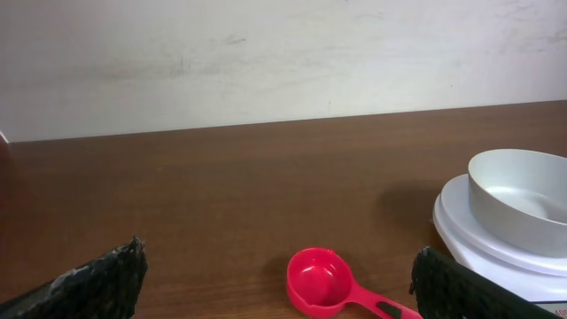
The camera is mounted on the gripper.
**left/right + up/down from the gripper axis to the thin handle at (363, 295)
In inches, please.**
Go 2.7in right and 5.5in down.

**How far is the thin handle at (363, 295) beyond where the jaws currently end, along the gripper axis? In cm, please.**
It's 9.9cm.

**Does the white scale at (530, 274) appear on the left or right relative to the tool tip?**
For the white scale at (530, 274), it's right.

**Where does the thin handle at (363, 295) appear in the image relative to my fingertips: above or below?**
In the image, the thin handle at (363, 295) is below the fingertips.

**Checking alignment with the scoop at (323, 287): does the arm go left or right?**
The scoop at (323, 287)? right.

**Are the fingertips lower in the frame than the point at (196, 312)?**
No.

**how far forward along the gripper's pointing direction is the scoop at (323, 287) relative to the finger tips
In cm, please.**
Roughly 12.1cm ahead of the tips.

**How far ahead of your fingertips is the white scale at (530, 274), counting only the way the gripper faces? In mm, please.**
Something like 110mm.

